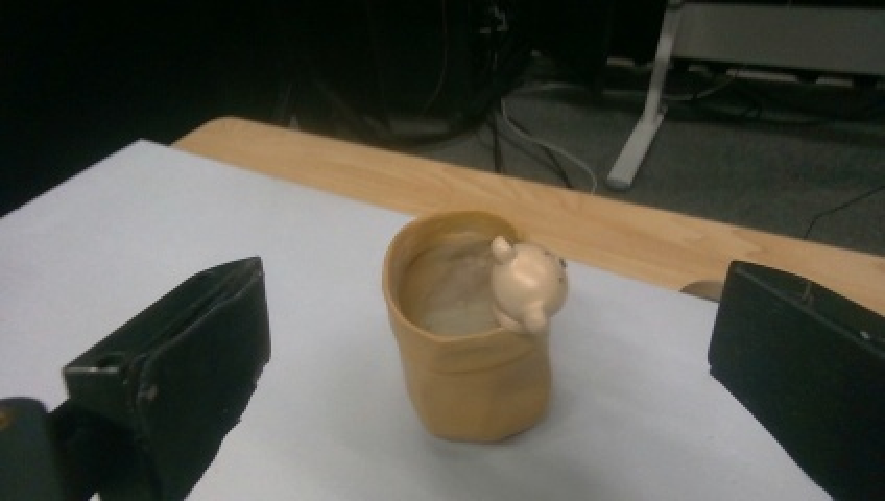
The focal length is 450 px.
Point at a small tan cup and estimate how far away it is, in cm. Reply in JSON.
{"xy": [474, 364], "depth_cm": 17.1}
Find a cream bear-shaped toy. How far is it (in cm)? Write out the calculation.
Pixel: (529, 280)
Edges: (529, 245), (529, 332)
Span in pixels = 332 − 245 = 87 px
True span ≈ 3.1 cm
Distance from the camera = focal length × true span ÷ span in pixels = 450 × 3.1 ÷ 87 = 16.0 cm
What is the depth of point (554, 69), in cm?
191.1
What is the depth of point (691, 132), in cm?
153.8
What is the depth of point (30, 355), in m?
0.279
